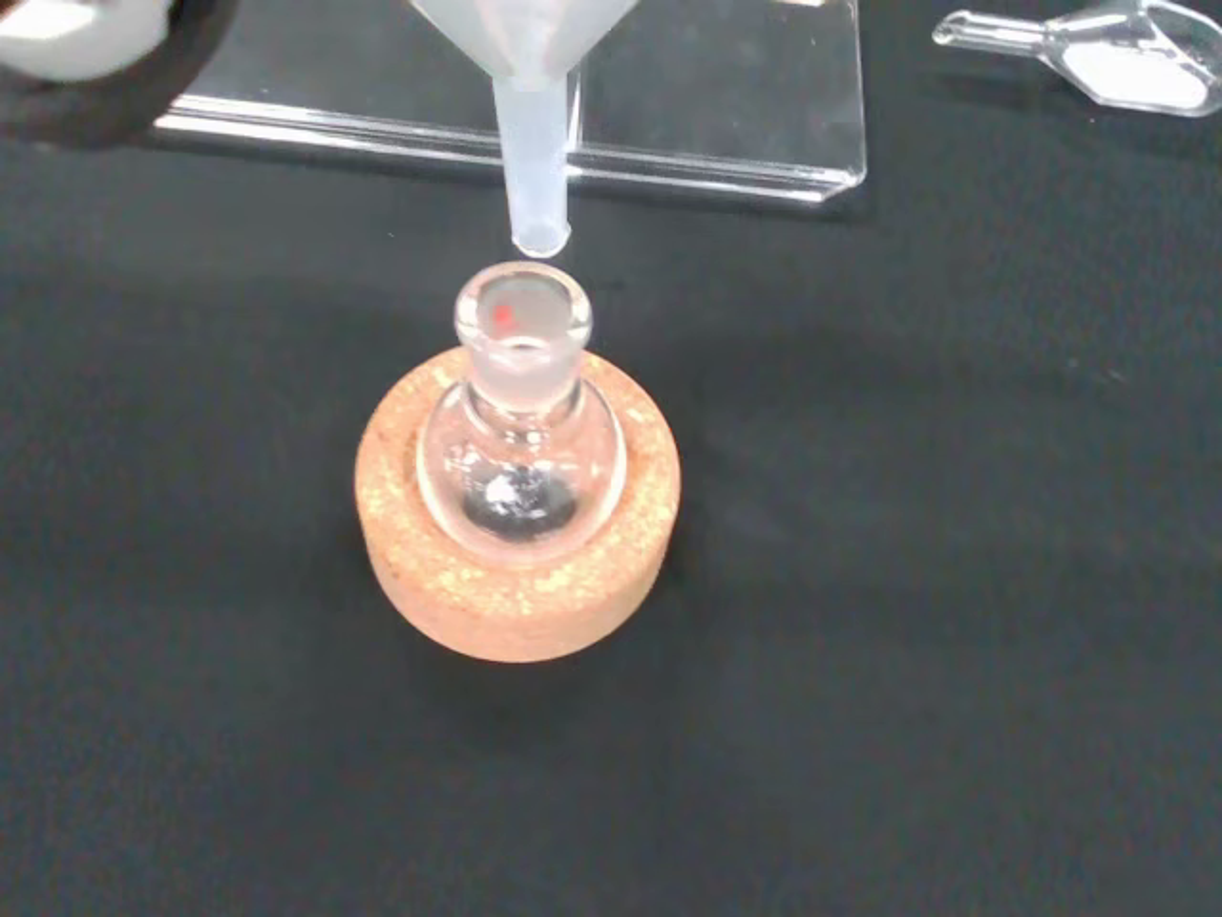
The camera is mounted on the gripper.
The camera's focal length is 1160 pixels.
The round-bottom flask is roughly four centimetres across.
